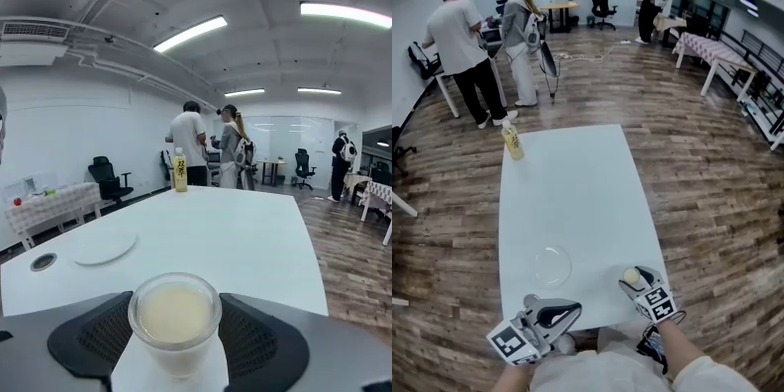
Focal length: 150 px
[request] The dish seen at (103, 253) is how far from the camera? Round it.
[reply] 24 centimeters
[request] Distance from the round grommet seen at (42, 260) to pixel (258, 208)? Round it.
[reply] 61 centimeters
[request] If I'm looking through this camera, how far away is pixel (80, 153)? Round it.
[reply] 212 centimeters
